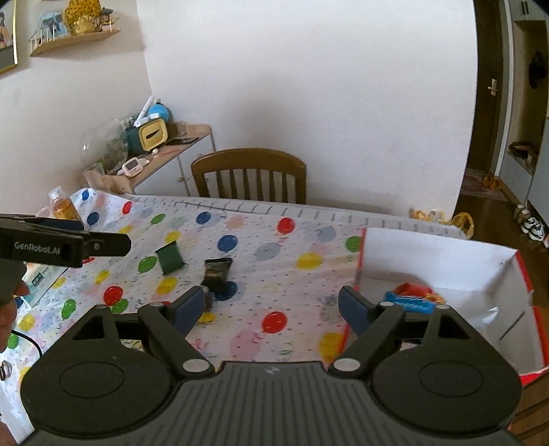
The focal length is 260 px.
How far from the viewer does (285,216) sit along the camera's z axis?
0.584 meters

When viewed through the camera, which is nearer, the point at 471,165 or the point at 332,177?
the point at 332,177

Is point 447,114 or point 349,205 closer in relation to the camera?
point 447,114

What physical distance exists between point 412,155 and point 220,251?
0.978 m

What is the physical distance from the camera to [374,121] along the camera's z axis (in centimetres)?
98.7

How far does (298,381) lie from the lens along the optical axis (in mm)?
51

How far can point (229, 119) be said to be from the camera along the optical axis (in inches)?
46.52

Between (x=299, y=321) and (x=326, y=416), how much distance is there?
0.344m

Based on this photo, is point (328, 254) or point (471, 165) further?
point (471, 165)

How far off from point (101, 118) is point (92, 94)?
0.125 m

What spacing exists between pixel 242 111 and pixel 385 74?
68.4cm

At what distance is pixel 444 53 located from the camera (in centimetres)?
68.1

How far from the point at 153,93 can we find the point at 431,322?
1.543m

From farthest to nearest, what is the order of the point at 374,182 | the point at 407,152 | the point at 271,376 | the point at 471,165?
1. the point at 471,165
2. the point at 374,182
3. the point at 407,152
4. the point at 271,376

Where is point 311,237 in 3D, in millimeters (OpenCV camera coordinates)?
(80, 16, 519)

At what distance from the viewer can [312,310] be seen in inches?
14.97

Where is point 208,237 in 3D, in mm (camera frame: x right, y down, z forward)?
(-140, 19, 558)

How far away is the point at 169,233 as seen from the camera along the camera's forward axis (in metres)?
0.585

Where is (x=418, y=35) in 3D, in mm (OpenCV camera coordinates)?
(588, -780, 681)

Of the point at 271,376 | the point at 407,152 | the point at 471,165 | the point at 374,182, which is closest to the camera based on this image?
the point at 271,376

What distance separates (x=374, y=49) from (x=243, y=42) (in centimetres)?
56.8

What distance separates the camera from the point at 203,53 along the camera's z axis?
0.989 meters

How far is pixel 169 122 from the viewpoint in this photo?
1224mm
